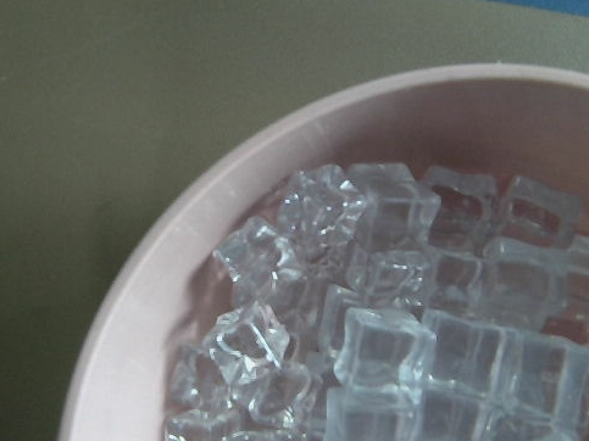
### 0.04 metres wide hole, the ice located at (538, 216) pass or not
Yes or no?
Yes

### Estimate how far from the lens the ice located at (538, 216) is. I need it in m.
0.182

